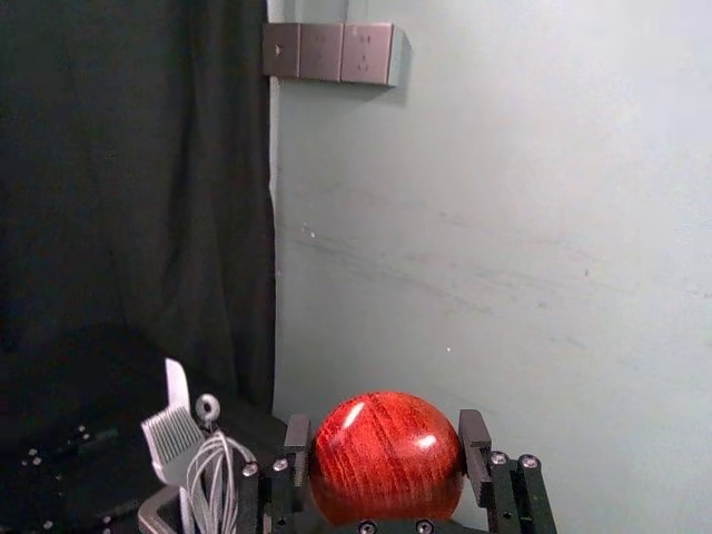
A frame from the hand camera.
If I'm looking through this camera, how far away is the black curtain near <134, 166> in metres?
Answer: Approximately 0.746 m.
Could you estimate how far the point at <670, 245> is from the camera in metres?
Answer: Approximately 0.570 m.
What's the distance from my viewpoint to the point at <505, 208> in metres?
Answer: Approximately 0.671 m.
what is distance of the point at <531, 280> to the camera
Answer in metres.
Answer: Approximately 0.680 m.
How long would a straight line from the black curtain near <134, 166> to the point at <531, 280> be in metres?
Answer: Approximately 0.684 m.
